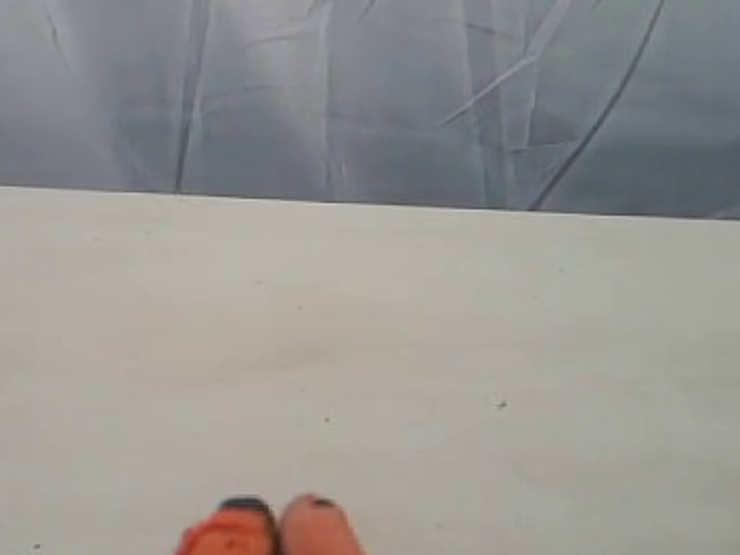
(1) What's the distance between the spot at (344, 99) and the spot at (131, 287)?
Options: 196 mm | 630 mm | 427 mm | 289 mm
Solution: 289 mm
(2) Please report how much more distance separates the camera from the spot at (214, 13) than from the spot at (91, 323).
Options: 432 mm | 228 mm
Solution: 228 mm
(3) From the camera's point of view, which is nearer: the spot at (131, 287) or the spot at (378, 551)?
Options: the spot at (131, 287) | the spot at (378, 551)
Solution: the spot at (378, 551)
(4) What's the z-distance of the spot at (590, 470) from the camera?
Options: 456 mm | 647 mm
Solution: 456 mm
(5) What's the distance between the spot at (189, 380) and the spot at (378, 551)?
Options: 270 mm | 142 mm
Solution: 142 mm
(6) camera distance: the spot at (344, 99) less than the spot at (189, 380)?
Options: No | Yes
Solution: No
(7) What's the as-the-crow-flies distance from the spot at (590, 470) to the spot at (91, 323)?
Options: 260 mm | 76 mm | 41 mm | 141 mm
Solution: 260 mm
